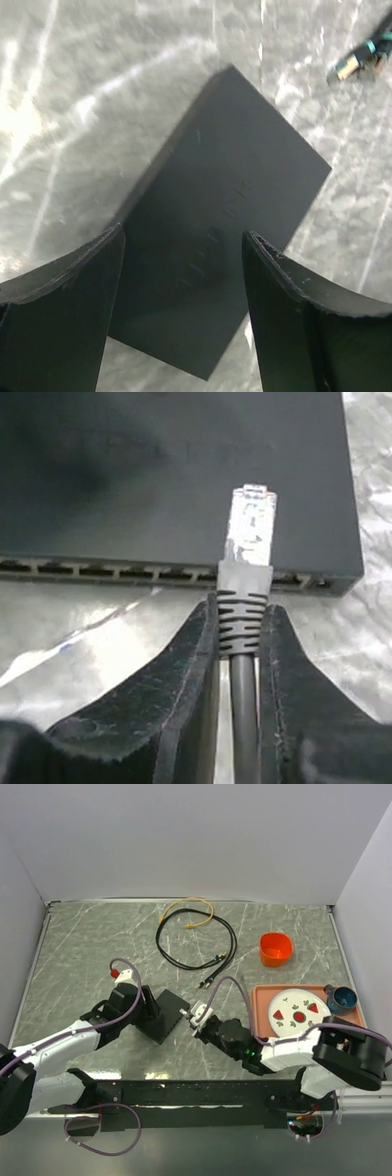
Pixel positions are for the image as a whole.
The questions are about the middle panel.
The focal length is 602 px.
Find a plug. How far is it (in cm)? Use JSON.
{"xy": [247, 525], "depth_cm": 14.8}
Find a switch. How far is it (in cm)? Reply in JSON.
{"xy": [144, 440], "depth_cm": 23.6}
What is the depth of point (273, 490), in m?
0.240
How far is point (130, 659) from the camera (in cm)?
22.3
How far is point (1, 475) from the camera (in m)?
0.216
